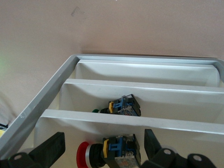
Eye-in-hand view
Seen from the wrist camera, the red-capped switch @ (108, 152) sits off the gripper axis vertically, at 1.6 centimetres down.
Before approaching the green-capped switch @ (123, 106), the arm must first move 2.5 centimetres to the right and 2.7 centimetres up.
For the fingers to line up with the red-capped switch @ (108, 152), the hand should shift 0.5 centimetres to the right.
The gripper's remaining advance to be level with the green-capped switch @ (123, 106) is 4.3 centimetres.
